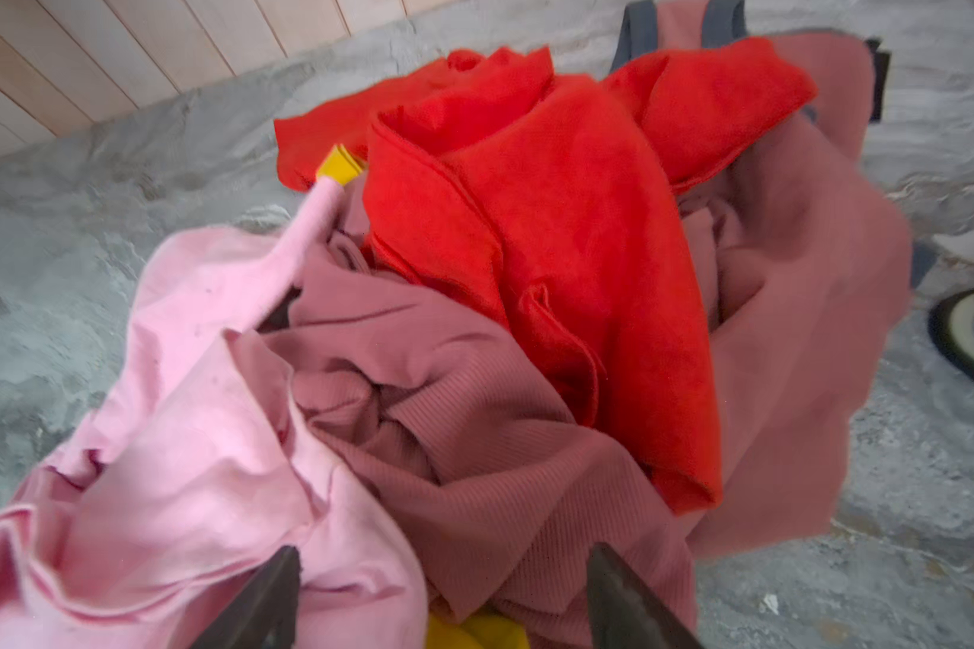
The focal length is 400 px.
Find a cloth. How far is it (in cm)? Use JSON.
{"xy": [503, 488], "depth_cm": 11.3}
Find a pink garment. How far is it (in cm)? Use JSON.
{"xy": [190, 478], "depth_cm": 12.8}
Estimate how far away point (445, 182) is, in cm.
15.2
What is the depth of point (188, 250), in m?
0.243
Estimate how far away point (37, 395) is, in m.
0.333
